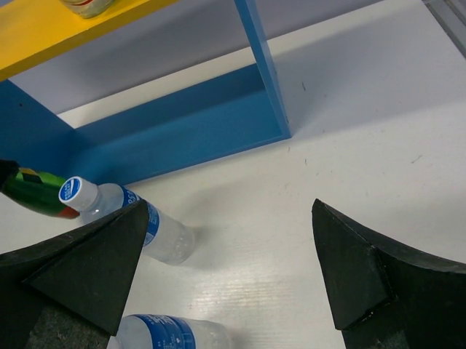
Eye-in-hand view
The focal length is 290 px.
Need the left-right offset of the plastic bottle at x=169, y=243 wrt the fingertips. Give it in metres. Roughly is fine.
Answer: Left by 0.09 m
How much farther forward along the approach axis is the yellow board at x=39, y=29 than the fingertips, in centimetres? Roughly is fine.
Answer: About 27 cm
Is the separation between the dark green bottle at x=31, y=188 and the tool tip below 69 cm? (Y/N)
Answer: Y
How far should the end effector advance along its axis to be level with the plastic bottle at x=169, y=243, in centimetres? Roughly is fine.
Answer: About 9 cm
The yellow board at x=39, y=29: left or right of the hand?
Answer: Left
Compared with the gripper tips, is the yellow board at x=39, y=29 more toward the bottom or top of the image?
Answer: Top
